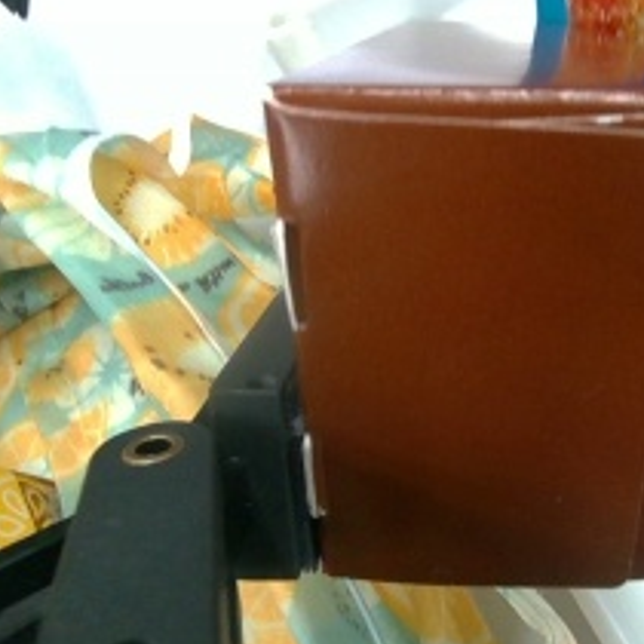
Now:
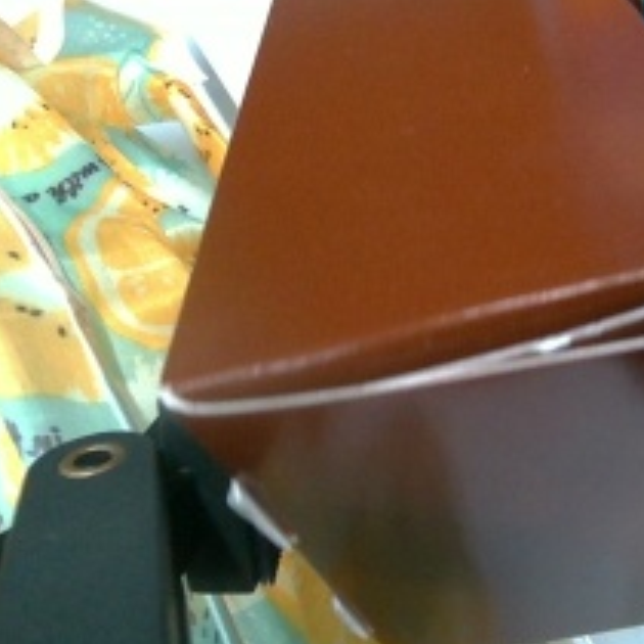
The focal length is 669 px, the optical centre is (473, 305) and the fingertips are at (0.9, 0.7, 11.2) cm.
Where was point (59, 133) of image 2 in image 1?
[201, 234]
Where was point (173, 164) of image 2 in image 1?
[263, 248]
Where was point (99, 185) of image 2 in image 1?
[236, 277]
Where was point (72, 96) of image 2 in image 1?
[186, 194]
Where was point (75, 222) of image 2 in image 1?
[223, 307]
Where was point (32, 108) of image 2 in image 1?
[178, 215]
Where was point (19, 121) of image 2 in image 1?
[170, 225]
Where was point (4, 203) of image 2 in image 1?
[174, 294]
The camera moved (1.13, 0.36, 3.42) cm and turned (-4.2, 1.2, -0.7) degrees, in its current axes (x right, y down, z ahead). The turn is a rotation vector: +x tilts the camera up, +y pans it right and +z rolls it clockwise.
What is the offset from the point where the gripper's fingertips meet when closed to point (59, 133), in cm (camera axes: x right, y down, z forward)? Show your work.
Match in image 1: (201, 234)
Lens distortion: small
Without the rotation = (201, 234) rotated by (4.2, -1.2, 0.7) degrees = (183, 180)
Disparity in x = 183 - 59 = 124 px
Pixels from centre = 183 - 473 = -290 px
Depth = (focal length * move right - pixels from centre * move ahead) / disparity = (669 * 1.13 - (-290) * 3.42) / 124 = (755.97 - (-991.8)) / 124 = 1747.77 / 124 = 14.1 cm
Right of the camera = (x - centre x) * depth / focal length = (59 - 473) * 14.1 / 669 = -8.7 cm
Down from the camera = (y - centre y) * depth / focal length = (133 - 305) * 14.1 / 669 = -3.6 cm
Offset = (right, down, depth) - fingertips = (-8.7, -3.6, 14.1) - (0.9, 0.7, 11.2) = (-9.6, -4.3, 2.9) cm
Between the fingers? no
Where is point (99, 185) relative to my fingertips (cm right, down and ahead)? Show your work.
Match in image 1: (236, 277)
Lens distortion: small
Without the rotation = (236, 277) rotated by (4.2, -1.2, 0.7) degrees = (219, 224)
Disparity in x = 219 - 99 = 120 px
Pixels from centre = 219 - 473 = -254 px
Depth = (focal length * move right - pixels from centre * move ahead) / disparity = (669 * 1.13 - (-254) * 3.42) / 120 = (755.97 - (-868.68)) / 120 = 1624.65 / 120 = 13.5 cm
Right of the camera = (x - centre x) * depth / focal length = (99 - 473) * 13.5 / 669 = -7.5 cm
Down from the camera = (y - centre y) * depth / focal length = (185 - 305) * 13.5 / 669 = -2.4 cm
Offset = (right, down, depth) - fingertips = (-7.5, -2.4, 13.5) - (0.9, 0.7, 11.2) = (-8.4, -3.1, 2.3) cm
Between the fingers? no
